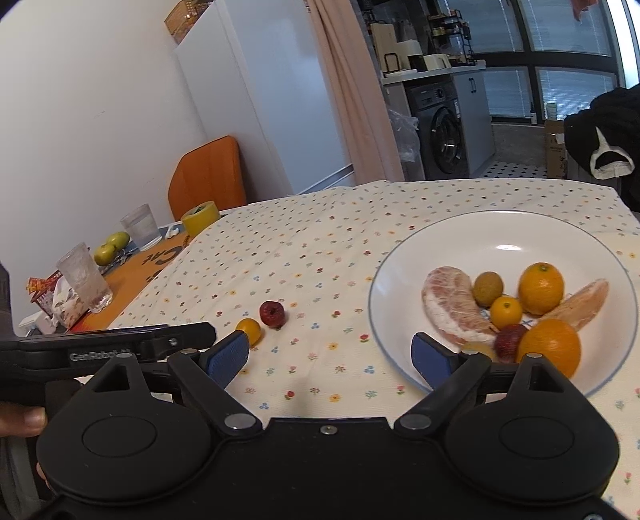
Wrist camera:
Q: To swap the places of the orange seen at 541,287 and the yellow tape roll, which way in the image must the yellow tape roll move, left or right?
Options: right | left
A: right
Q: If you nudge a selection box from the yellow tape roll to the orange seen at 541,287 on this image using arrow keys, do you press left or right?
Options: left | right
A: right
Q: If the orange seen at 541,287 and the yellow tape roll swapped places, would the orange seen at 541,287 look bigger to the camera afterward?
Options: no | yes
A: no
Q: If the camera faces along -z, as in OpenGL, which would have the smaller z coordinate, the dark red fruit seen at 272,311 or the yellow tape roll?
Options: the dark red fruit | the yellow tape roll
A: the yellow tape roll
